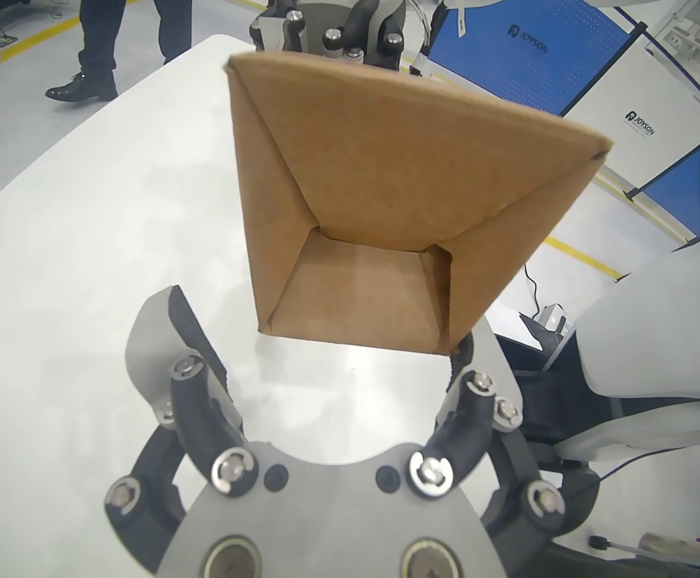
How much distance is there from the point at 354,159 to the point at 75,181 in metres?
0.359

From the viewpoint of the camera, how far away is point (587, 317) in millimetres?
401

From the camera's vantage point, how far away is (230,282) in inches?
10.75

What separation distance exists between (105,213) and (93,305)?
10.6cm

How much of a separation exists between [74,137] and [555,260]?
88.39 inches

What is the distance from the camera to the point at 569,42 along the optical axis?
6.371 ft

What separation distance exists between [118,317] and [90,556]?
17.3 cm

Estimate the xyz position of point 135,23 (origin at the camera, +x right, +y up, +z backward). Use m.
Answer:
(-1.306, 1.779, -1.510)

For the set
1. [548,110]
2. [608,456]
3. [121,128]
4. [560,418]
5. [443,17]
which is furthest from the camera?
[548,110]

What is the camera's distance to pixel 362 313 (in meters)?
0.110

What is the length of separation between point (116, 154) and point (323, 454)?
0.403 meters

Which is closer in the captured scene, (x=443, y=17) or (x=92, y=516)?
(x=92, y=516)

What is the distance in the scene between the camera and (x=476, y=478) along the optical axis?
26.4 centimetres

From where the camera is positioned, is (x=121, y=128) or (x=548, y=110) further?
(x=548, y=110)

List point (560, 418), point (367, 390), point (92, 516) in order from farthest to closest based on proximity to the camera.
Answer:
point (560, 418), point (367, 390), point (92, 516)

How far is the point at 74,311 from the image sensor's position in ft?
0.692

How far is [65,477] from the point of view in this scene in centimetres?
16.1

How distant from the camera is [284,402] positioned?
23.7 cm

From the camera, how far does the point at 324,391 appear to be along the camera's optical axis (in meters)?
0.254

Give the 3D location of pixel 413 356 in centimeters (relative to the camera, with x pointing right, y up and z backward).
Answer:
(9.3, -7.4, -30.8)

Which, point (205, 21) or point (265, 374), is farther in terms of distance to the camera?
point (205, 21)

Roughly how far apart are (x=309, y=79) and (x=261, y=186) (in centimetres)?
2.8

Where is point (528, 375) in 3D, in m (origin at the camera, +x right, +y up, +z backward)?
(0.516, -0.216, -0.675)
